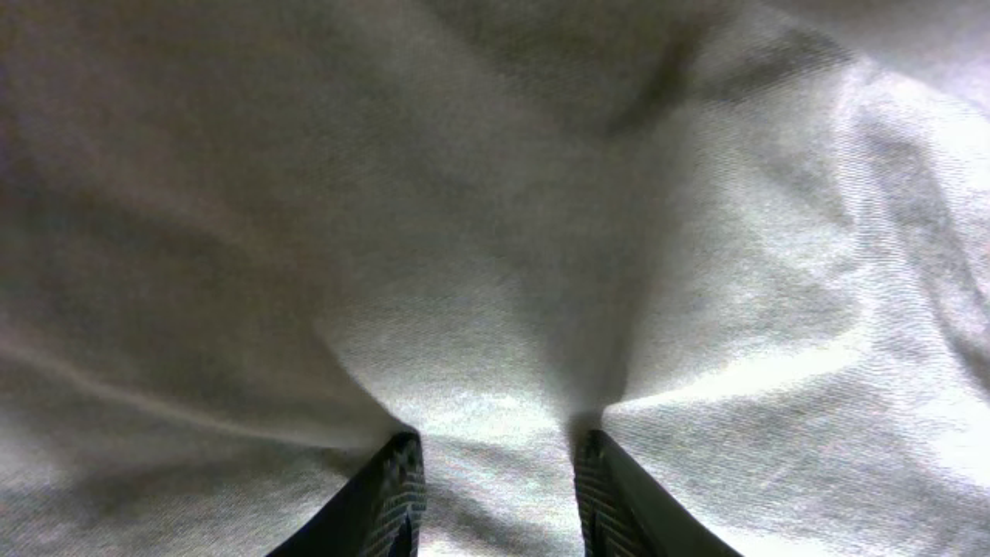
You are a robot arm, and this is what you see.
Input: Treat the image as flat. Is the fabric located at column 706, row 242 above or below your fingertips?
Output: above
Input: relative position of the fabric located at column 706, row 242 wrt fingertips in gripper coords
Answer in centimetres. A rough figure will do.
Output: 4 to the right; 4 up; 1 forward
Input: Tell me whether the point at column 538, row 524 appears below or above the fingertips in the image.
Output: below
